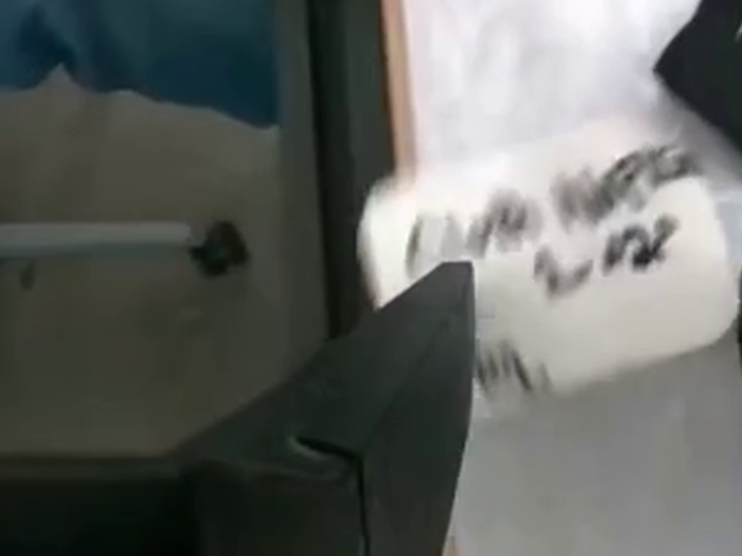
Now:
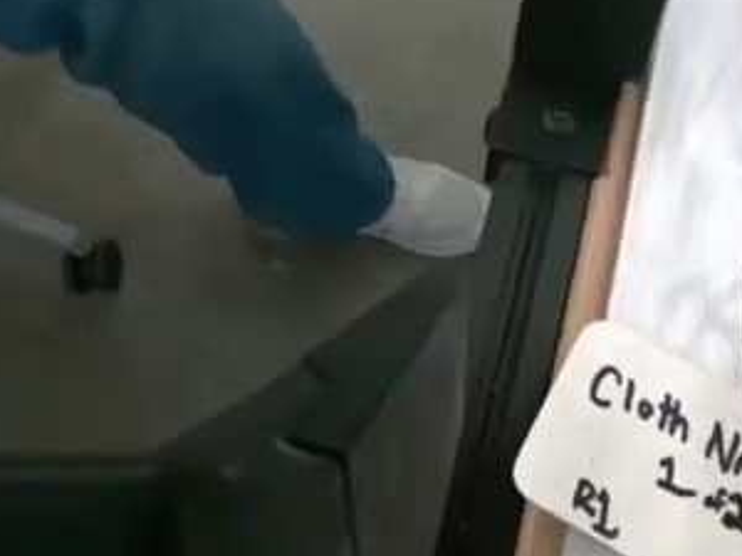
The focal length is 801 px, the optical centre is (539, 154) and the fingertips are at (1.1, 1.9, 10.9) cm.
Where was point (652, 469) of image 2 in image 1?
[532, 283]
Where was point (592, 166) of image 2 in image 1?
out of view
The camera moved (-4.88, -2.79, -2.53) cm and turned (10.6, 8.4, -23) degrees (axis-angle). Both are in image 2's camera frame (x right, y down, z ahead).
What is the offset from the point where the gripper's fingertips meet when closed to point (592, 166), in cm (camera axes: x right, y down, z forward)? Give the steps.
Match in image 1: out of view, so can't triangulate
Depth ≈ 16.3 cm
Right of the camera = (x − centre x) × depth ÷ focal length = (592 − 539) × 16.3 ÷ 801 = 1.1 cm
Down from the camera = (y − centre y) × depth ÷ focal length = (166 − 154) × 16.3 ÷ 801 = 0.2 cm
From the fingertips = (right, down, depth) − fingertips = (1.1, 0.2, 16.3) − (1.1, 1.9, 10.9) = (0.0, -1.7, 5.4) cm
Is that point where the fingertips would close? no
